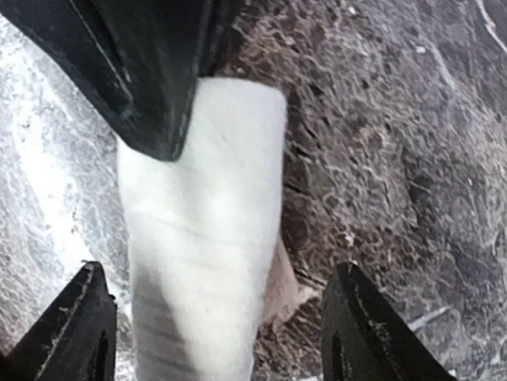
Robot, how far forward along the gripper's axis is the half-rolled cream sock seen at column 202, row 213 from your fingertips? In centimeters, please. A rough figure will do. Just the number.
2
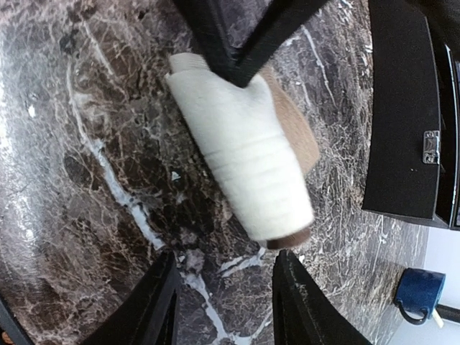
Robot, how far forward along the gripper's axis is the half-rolled cream sock seen at column 232, row 121 from your fingertips? In centimeters, please. A rough figure will do. Just the number.
4
